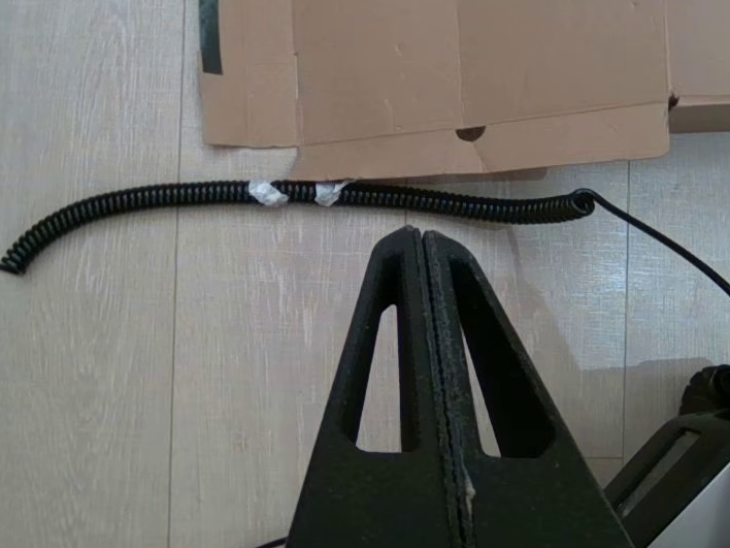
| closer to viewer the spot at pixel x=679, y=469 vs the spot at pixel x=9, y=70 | the spot at pixel x=679, y=469 |
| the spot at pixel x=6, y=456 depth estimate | 618mm |
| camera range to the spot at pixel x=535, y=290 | 620mm |
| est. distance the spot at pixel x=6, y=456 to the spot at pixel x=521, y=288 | 507mm |
